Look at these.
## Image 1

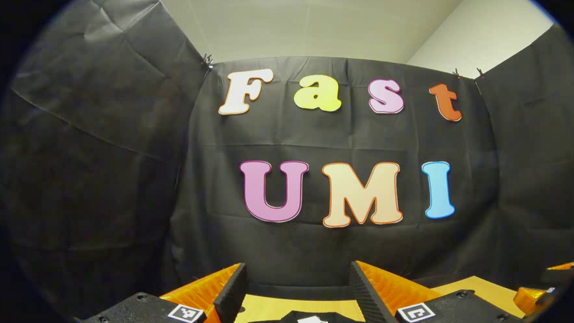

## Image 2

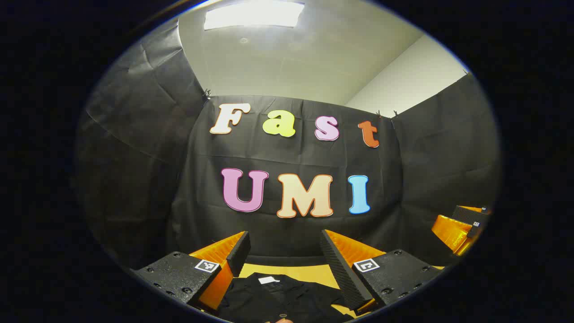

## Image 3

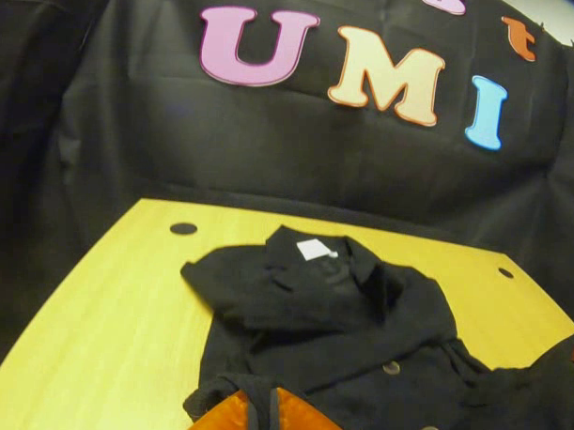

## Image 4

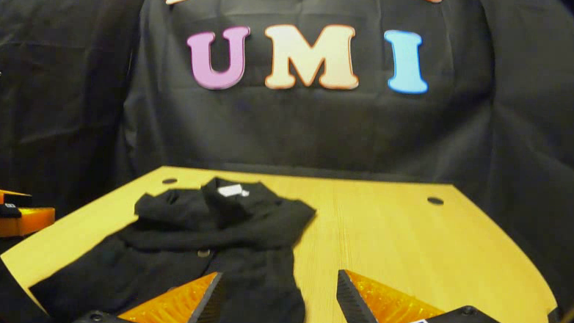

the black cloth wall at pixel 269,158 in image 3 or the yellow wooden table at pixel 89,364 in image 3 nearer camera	the yellow wooden table
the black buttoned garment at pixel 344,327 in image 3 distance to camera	0.304 meters
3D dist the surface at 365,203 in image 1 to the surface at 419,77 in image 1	0.857 meters
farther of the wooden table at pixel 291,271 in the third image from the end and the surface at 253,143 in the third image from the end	the surface at 253,143 in the third image from the end
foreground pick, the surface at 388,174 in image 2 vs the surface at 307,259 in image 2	the surface at 307,259 in image 2
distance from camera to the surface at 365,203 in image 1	0.736 meters
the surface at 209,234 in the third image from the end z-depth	0.675 meters
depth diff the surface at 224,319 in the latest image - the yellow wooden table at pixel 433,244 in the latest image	-0.157 meters
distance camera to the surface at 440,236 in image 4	0.397 meters
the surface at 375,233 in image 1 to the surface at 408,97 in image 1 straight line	0.749 meters
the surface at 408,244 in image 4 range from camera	0.379 meters
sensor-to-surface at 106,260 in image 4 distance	0.271 meters
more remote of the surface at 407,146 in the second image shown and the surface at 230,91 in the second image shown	the surface at 230,91 in the second image shown
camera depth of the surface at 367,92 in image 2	1.597 meters
